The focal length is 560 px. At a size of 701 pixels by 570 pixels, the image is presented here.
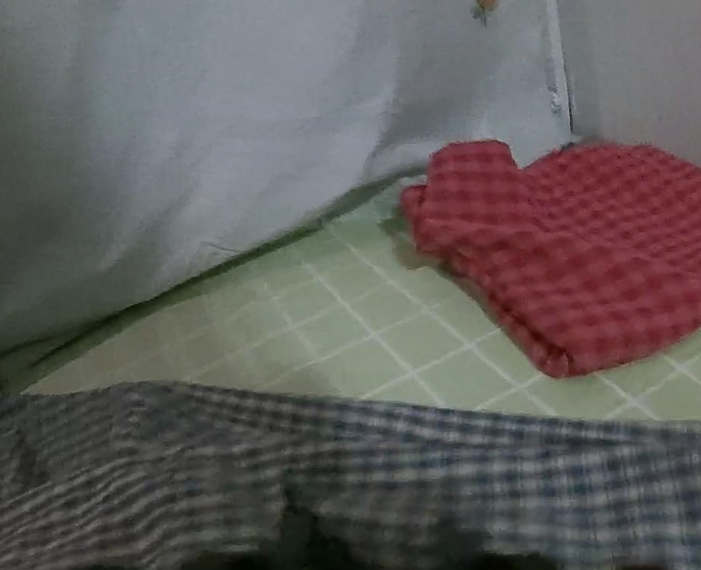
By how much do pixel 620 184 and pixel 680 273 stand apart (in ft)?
0.44

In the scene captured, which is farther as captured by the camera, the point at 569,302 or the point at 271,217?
the point at 271,217

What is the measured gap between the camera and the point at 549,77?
21.77 inches

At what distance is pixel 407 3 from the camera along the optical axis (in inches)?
16.32

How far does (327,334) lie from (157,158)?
172 mm

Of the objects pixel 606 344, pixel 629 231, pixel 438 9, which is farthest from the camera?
pixel 438 9

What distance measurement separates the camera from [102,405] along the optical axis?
31.8 centimetres

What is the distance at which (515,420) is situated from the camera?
0.24m

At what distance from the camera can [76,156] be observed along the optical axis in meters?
0.34

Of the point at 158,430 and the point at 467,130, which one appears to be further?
the point at 467,130

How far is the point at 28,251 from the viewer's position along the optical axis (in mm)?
348

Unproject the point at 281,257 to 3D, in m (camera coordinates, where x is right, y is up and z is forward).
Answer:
(-0.054, 0.023, 0.442)

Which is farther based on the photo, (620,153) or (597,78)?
(597,78)

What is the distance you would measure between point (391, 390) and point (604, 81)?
43.2cm

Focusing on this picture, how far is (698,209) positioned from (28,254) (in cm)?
48.9

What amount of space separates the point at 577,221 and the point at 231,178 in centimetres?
24.5

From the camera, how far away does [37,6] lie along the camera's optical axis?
28.0 cm

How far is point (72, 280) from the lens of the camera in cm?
37.3

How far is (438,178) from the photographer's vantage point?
0.37m

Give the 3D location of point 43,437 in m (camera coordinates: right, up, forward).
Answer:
(-0.199, -0.088, 0.309)

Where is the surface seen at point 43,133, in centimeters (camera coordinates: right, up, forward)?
(-19.9, 10.8, 31.7)

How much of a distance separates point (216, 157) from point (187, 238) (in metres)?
0.06

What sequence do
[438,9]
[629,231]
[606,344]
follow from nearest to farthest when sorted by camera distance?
[606,344] → [629,231] → [438,9]
